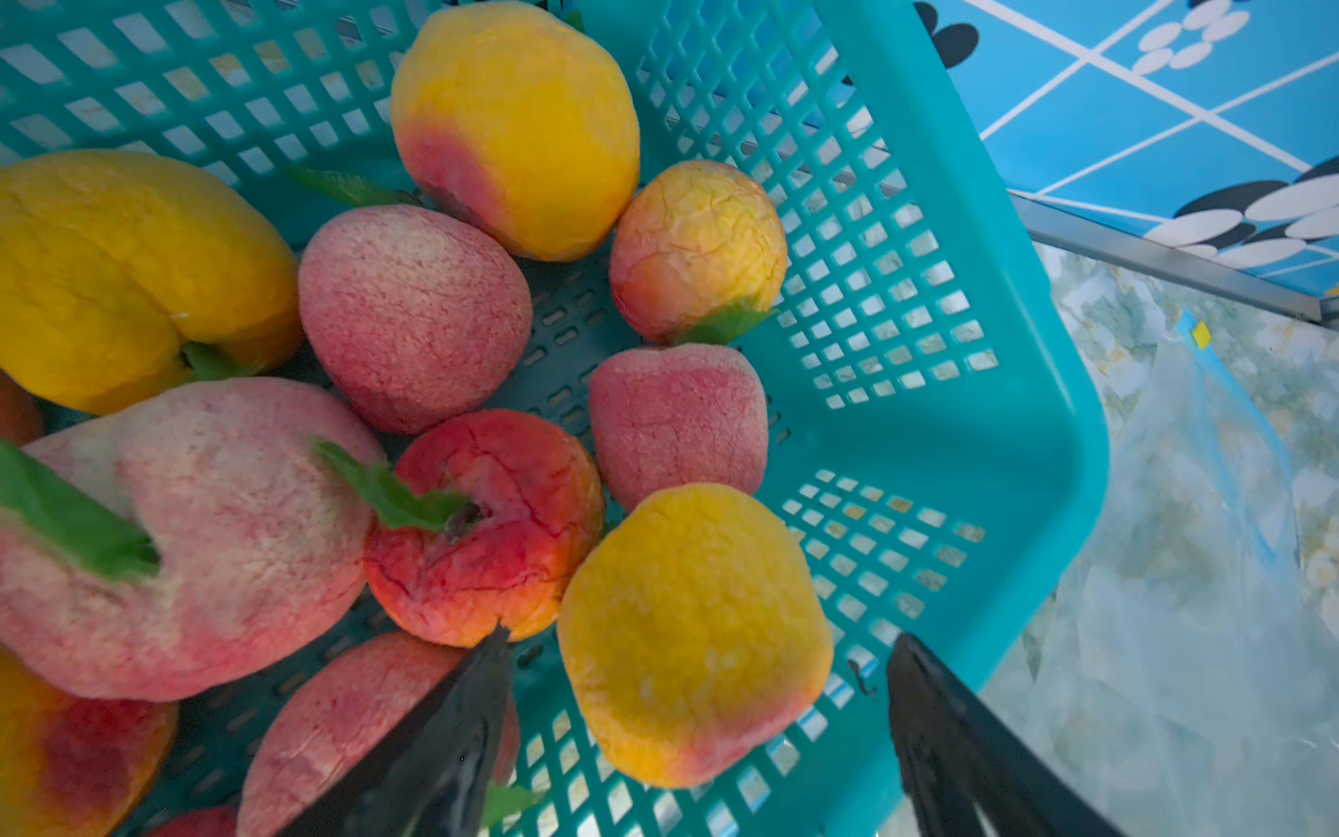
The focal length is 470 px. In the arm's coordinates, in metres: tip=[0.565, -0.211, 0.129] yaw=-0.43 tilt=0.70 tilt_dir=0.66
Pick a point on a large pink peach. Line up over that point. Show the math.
Large pink peach: pixel (411, 289)
Spot straight below the gripper: (678, 645)
Error right in the picture ≈ -0.063 m
Error up in the picture ≈ 0.081 m
Picture right, in the arm's axes = (cos(yaw), sin(yaw)) = (cos(-0.43), sin(-0.43)) = (0.909, -0.417)
Picture up, in the arm's axes = (-sin(yaw), cos(yaw)) = (0.417, 0.909)
Move = error right × picture right + error up × picture up = -0.063 × (0.909, -0.417) + 0.081 × (0.417, 0.909) = (-0.023, 0.100) m
Goal = tip + move = (0.565, -0.211) + (-0.023, 0.100) = (0.542, -0.111) m
Length of the move = √((-0.023)² + 0.100²) = 0.103 m
Lined up already (within 0.02 m)? 0.103 ≥ 0.02, so no
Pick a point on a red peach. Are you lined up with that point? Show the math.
Red peach: pixel (676, 402)
Spot straight below the gripper: (678, 645)
Error right in the picture ≈ 0.013 m
Error up in the picture ≈ 0.054 m
Picture right, in the arm's axes = (cos(yaw), sin(yaw)) = (cos(-0.43), sin(-0.43)) = (0.909, -0.417)
Picture up, in the arm's axes = (-sin(yaw), cos(yaw)) = (0.417, 0.909)
Move = error right × picture right + error up × picture up = 0.013 × (0.909, -0.417) + 0.054 × (0.417, 0.909) = (0.034, 0.044) m
Goal = tip + move = (0.565, -0.211) + (0.034, 0.044) = (0.599, -0.167) m
Length of the move = √(0.034² + 0.044²) = 0.056 m
Lined up (within 0.02 m)? 0.056 ≥ 0.02, so no
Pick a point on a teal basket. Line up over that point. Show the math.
Teal basket: pixel (936, 469)
Spot straight below the gripper: (678, 645)
Error right in the picture ≈ 0.116 m
Error up in the picture ≈ 0.035 m
Picture right, in the arm's axes = (cos(yaw), sin(yaw)) = (cos(-0.43), sin(-0.43)) = (0.909, -0.417)
Picture up, in the arm's axes = (-sin(yaw), cos(yaw)) = (0.417, 0.909)
Move = error right × picture right + error up × picture up = 0.116 × (0.909, -0.417) + 0.035 × (0.417, 0.909) = (0.120, -0.017) m
Goal = tip + move = (0.565, -0.211) + (0.120, -0.017) = (0.685, -0.228) m
Length of the move = √(0.120² + (-0.017)²) = 0.121 m
Lined up already (within 0.02 m)? 0.121 ≥ 0.02, so no
